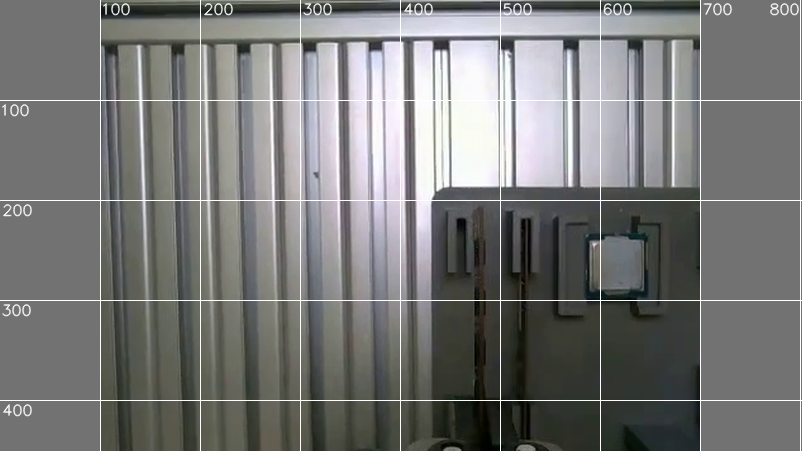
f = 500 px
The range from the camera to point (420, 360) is 30.0 cm.
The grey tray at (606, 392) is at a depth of 28.5 cm.
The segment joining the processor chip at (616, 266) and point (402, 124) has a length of 15.1 cm.
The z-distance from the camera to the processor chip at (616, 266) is 27.5 cm.
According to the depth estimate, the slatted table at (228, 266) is 31.1 cm from the camera.
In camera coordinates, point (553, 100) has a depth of 30.0 cm.
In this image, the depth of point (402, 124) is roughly 30.7 cm.
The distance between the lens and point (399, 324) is 30.2 cm.
